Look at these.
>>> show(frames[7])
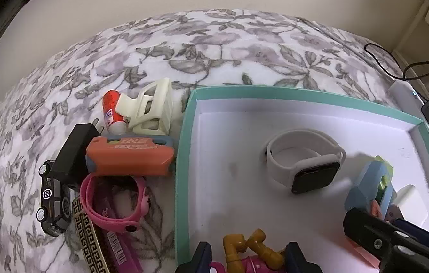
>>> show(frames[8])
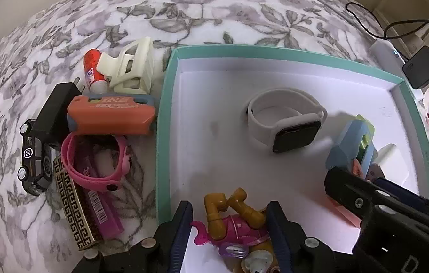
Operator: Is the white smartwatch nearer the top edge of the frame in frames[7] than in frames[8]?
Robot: no
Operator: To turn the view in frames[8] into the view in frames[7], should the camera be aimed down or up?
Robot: up
